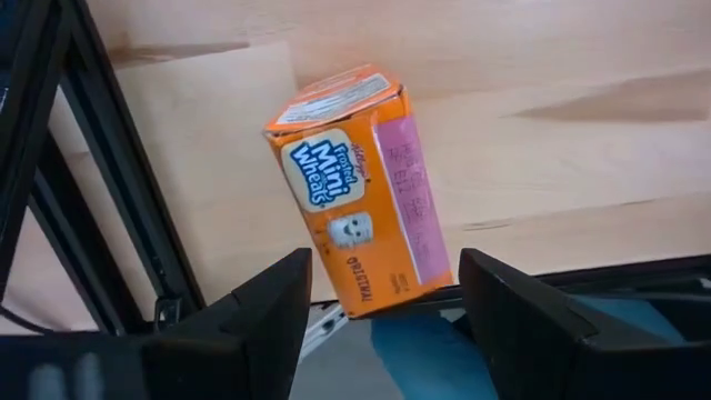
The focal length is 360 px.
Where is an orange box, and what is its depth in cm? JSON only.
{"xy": [341, 133], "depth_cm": 10.3}
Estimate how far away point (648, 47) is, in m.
0.21
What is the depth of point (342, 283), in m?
0.12
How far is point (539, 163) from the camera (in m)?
0.24
